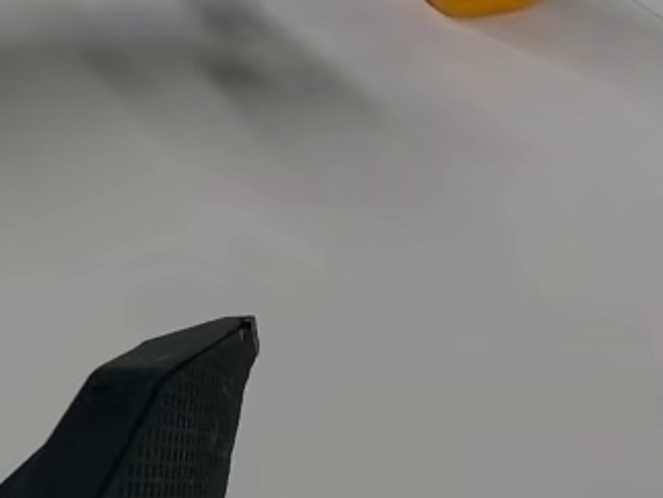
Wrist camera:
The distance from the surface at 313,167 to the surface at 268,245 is 4.0cm.
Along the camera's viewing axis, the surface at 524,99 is 30.0cm out.
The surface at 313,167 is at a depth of 26.2cm.
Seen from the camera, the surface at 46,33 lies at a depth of 31.2cm.
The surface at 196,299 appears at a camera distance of 21.9cm.
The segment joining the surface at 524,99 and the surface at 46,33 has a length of 17.7cm.
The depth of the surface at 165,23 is 32.4cm.
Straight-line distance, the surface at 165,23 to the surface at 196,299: 14.8cm.
